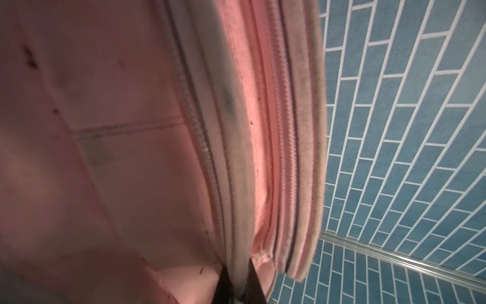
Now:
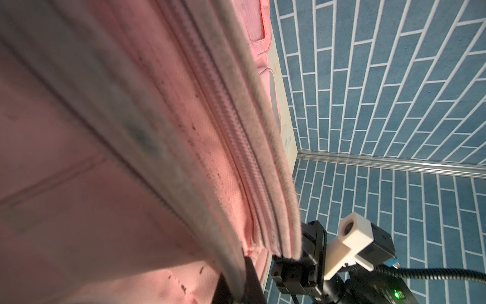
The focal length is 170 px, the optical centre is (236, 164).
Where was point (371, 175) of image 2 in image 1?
[358, 260]
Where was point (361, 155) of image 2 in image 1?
[347, 238]
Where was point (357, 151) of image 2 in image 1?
[344, 233]
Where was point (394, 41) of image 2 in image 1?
[379, 143]
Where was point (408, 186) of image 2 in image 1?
[394, 281]
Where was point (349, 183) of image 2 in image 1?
[336, 265]
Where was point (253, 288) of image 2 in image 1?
on the gripper
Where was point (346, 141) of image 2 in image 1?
[335, 219]
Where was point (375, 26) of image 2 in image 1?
[364, 129]
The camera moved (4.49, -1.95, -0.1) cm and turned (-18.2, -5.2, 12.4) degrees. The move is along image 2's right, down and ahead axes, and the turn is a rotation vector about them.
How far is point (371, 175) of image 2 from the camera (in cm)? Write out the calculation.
Match in image 1: (358, 260)
Lens distortion: small, but non-square pixels can throw off triangulation
Depth ≈ 72.7 cm
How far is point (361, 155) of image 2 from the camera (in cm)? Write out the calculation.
Match in image 1: (347, 238)
Lens distortion: small, but non-square pixels can throw off triangulation
Depth ≈ 75.4 cm
